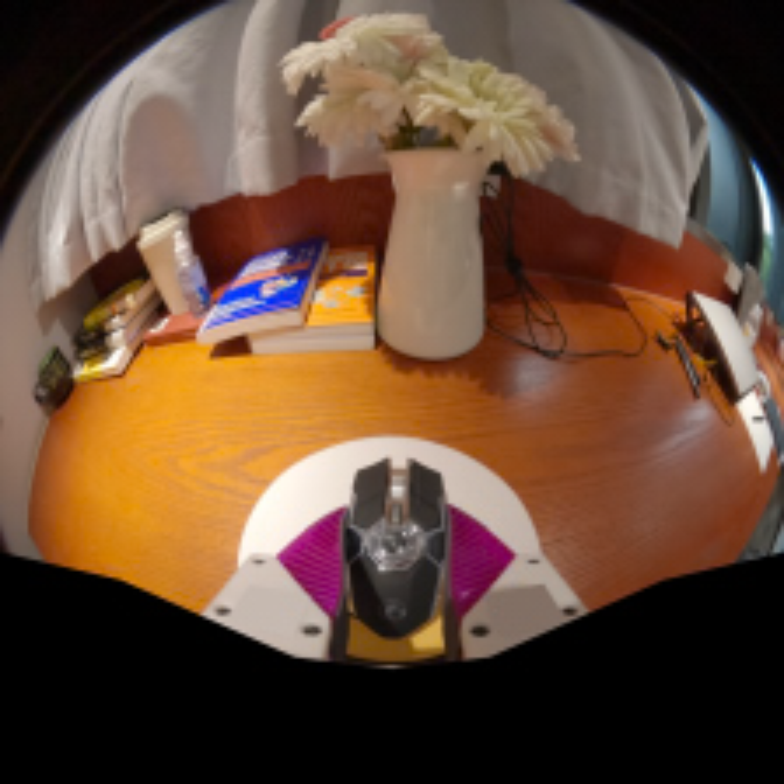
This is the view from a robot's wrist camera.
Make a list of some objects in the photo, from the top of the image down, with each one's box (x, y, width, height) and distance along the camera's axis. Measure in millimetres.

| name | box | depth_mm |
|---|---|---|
| white vase | [378, 147, 108, 213] | 294 |
| black cable | [483, 172, 165, 188] | 410 |
| clear plastic bottle | [175, 231, 35, 84] | 324 |
| blue book | [196, 238, 133, 105] | 345 |
| orange book | [248, 245, 130, 109] | 331 |

